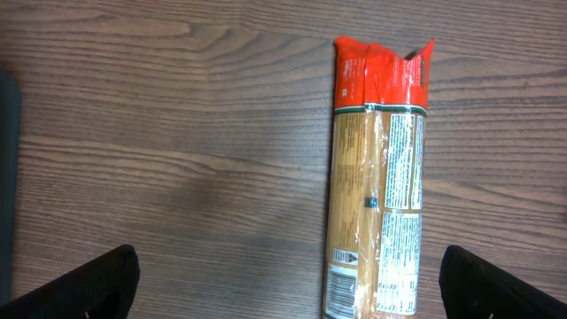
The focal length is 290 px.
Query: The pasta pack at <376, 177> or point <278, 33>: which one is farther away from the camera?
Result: The farther one is point <278, 33>.
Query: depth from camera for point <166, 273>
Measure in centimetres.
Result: About 27.2 cm.
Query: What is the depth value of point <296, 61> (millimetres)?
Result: The depth is 273 mm.
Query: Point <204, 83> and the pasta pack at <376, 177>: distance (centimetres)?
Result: My estimate is 17.9 cm.
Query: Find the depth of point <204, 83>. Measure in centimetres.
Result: Looks like 27.3 cm.
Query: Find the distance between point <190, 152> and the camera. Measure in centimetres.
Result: Close to 27.2 cm.
